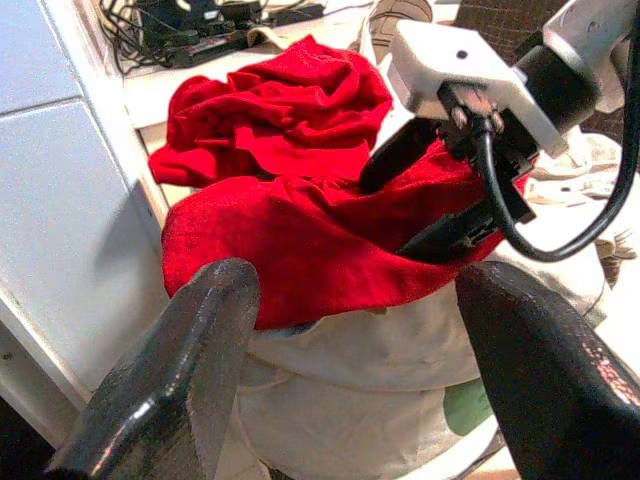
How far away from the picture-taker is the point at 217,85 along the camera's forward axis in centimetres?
36.0

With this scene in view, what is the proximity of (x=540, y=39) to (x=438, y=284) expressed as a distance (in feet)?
0.448

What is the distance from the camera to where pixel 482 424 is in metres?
0.425

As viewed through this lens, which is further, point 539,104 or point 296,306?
point 296,306

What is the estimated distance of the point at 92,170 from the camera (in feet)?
1.075

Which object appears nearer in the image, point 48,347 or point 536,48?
point 536,48

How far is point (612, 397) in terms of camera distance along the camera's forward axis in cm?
5.6

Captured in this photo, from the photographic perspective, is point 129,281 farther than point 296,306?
Yes

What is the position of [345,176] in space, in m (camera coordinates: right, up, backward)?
(0.018, 0.053, -0.327)

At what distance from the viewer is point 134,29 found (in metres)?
0.758

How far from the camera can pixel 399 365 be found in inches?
13.43

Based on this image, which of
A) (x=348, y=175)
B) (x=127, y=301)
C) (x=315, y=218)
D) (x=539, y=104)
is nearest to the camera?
(x=539, y=104)

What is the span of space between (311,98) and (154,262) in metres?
0.218

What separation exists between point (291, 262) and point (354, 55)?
24.3cm

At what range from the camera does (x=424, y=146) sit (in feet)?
0.845

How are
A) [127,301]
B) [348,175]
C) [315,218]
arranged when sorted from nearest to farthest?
[315,218]
[348,175]
[127,301]

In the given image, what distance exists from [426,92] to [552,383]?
14.1cm

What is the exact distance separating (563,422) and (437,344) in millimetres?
280

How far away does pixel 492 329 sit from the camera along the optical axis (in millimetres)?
85

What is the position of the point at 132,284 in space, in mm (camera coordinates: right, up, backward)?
(-186, -41, -396)

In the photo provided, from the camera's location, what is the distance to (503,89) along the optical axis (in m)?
0.174

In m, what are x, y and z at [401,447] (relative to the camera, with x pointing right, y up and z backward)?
(0.079, -0.203, -0.402)

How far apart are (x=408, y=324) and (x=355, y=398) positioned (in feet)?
0.314
